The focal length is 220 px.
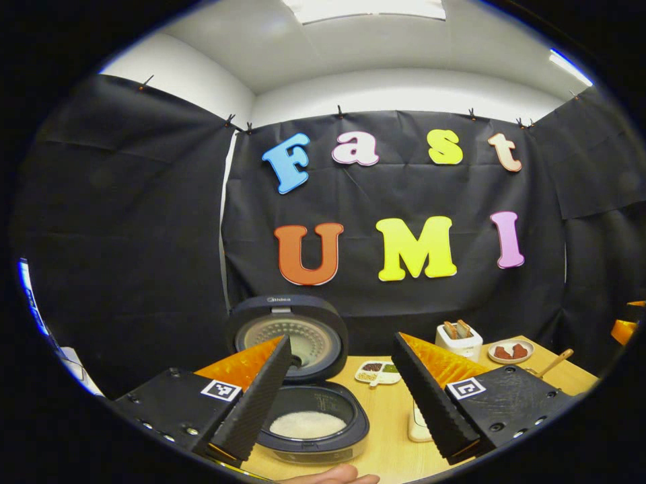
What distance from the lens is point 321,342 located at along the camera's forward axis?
0.347 metres

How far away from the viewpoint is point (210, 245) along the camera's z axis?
0.912m

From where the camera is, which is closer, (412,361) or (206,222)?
(412,361)

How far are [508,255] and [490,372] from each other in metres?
0.921

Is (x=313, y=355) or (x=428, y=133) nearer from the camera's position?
(x=313, y=355)

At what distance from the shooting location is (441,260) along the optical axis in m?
0.780

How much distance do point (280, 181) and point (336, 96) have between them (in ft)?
2.456

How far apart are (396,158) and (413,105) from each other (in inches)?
18.43

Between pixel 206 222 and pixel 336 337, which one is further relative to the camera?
pixel 206 222

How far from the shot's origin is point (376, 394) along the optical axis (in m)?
0.454

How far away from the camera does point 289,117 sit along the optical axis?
3.529 ft

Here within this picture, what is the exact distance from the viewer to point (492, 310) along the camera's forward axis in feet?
2.162

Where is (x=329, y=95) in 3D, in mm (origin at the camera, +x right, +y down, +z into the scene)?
(5, -1044, 1058)

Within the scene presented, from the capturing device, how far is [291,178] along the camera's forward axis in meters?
0.972

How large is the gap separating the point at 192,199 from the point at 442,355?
3.414ft

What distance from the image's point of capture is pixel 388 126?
0.889 meters

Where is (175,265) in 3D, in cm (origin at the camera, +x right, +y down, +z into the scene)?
(-63.5, 10.7, 75.6)
